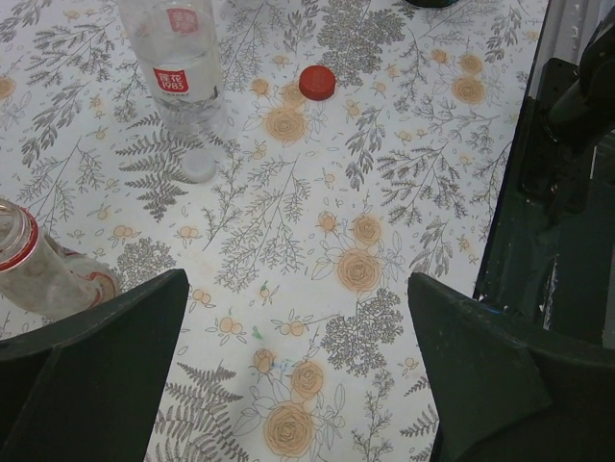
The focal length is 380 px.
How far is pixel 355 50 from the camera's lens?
44.3 cm

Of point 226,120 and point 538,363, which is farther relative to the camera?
point 226,120

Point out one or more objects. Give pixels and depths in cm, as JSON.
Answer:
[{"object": "labelled bottle", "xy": [183, 82], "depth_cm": 29.8}, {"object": "dark rail", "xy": [538, 192], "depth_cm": 39.1}, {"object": "loose red cap", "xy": [317, 83], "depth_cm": 40.8}]

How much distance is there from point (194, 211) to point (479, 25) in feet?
1.396

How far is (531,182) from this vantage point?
39.4 centimetres

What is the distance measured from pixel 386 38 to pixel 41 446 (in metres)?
0.496

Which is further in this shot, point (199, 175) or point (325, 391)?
point (199, 175)

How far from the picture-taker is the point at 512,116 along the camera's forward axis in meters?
0.427

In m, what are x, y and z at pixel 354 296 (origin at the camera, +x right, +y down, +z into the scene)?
(0.049, 0.056, 0.342)

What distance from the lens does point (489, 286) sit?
35.8cm

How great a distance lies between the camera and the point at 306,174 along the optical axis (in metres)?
0.381

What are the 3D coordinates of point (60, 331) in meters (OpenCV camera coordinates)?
(-0.055, 0.022, 0.085)

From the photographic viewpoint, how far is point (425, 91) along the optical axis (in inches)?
16.91

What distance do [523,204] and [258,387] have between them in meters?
0.321

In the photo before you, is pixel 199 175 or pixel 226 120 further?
pixel 226 120

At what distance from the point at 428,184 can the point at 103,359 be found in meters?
0.358

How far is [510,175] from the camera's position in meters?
0.401

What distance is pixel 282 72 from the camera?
423mm
